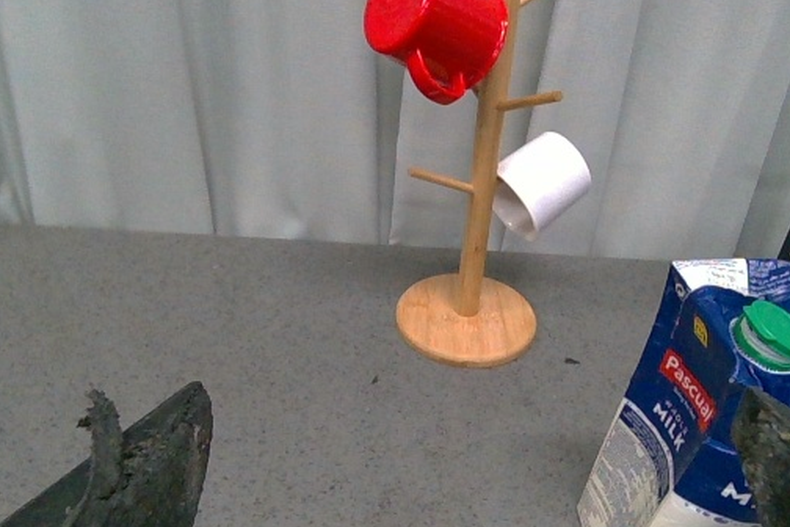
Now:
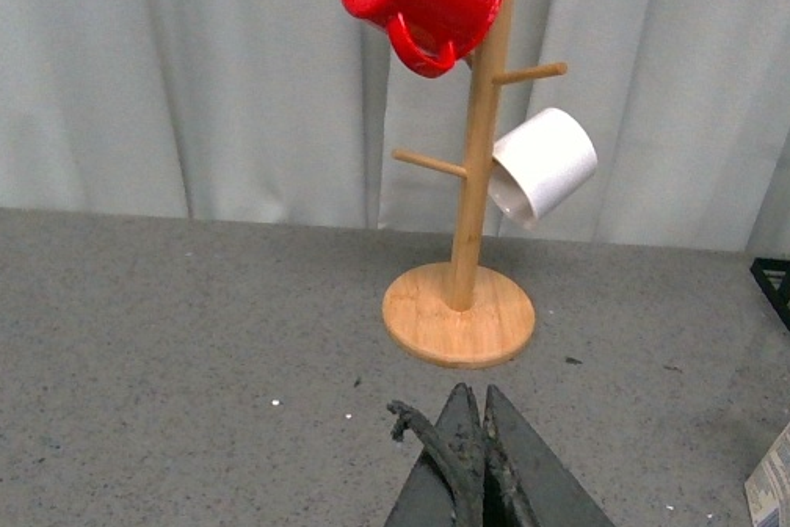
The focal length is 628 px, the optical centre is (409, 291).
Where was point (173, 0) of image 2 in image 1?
[206, 36]
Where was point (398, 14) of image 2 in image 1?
[417, 51]
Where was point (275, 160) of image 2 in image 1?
[295, 181]
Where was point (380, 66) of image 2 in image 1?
[393, 92]
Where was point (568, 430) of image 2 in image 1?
[567, 422]
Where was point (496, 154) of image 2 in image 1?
[500, 173]
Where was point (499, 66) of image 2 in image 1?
[502, 95]
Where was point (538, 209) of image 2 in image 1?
[538, 222]
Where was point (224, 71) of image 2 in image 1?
[251, 99]
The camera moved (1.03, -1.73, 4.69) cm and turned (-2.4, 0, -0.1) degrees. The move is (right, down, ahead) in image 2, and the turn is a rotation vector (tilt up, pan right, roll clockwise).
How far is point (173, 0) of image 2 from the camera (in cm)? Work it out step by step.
In image 1: (206, 36)
Lens distortion: small
With the camera's turn undone = (206, 36) rotated by (2.4, 0, 0.1) degrees = (203, 4)
Shift in x = 203 − 173 = 30 px
Pixels from centre = 203 − 409 = -206 px
Depth = (focal length × move right − pixels from centre × move ahead) ÷ shift = (628 × 1.03 − (-206) × 4.69) ÷ 30 = (646.84 − (-966.14)) ÷ 30 = 1612.98 ÷ 30 = 53.8 cm
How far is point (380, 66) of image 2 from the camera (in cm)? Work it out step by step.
In image 1: (393, 92)
Lens distortion: small
With the camera's turn undone = (393, 92) rotated by (2.4, 0, 0.1) degrees = (393, 63)
Shift in x = 393 − 380 = 13 px
Pixels from centre = 393 − 409 = -16 px
Depth = (focal length × move right − pixels from centre × move ahead) ÷ shift = (628 × 1.03 − (-16) × 4.69) ÷ 13 = (646.84 − (-75.04)) ÷ 13 = 721.88 ÷ 13 = 55.5 cm
